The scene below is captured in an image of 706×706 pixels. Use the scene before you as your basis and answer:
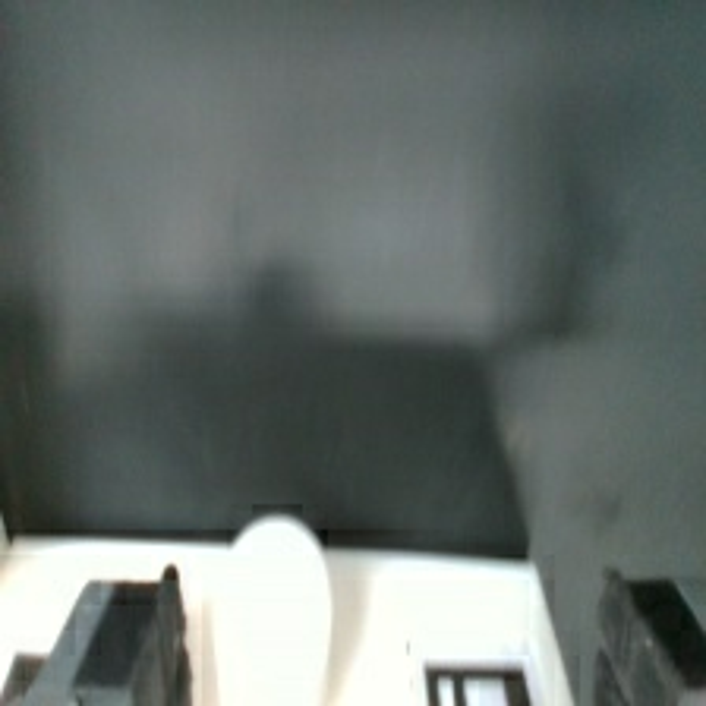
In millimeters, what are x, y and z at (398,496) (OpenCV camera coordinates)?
(9, 18, 106)

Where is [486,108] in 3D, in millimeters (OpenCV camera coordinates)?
(21, -22, 83)

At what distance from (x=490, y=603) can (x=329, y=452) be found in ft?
0.114

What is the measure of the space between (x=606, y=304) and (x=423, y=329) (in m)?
0.035

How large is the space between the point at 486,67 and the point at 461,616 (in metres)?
0.053

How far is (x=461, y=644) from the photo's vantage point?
86 mm

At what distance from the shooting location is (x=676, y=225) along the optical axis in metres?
0.091

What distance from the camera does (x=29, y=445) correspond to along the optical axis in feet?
0.321

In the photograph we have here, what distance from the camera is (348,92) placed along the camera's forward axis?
81mm

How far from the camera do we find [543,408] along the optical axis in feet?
0.331

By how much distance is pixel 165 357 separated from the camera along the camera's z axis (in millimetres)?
93

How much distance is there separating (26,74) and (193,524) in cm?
5.6

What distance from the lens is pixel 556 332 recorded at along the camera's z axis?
0.096 meters

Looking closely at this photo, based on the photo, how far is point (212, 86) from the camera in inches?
3.12

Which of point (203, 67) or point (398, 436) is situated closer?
point (203, 67)

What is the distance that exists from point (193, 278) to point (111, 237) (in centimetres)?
1.4

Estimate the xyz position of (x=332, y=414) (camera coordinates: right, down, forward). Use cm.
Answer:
(-0.5, 0.8, 9.9)

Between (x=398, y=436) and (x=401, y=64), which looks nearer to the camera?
(x=401, y=64)

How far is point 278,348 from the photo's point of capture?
0.094 m

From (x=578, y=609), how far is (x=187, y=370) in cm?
9.4
